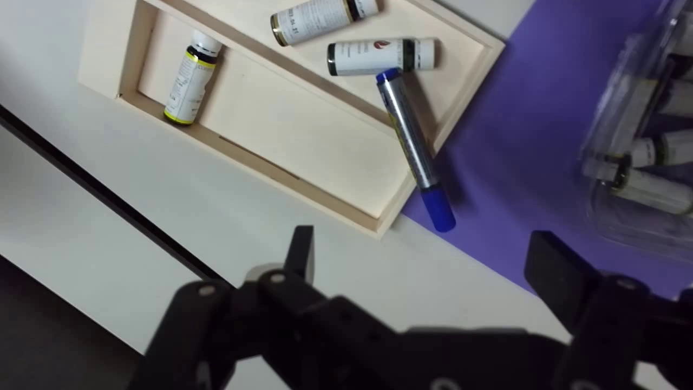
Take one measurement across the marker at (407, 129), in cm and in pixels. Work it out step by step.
Real span ≈ 12.9 cm
Endpoints: (385, 71), (447, 231)
Span in the image = √((447 - 385)² + (231 - 71)²) = 172 px
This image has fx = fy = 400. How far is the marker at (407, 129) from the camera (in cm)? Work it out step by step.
Distance = focal length · real span / span in the image = 400 · 12.9 / 172 = 30.0 cm
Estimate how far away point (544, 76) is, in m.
0.299
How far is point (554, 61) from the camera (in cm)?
29.5
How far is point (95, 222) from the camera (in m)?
0.417
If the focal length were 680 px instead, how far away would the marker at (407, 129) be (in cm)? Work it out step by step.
Distance = focal length · real span / span in the image = 680 · 12.9 / 172 = 51.0 cm
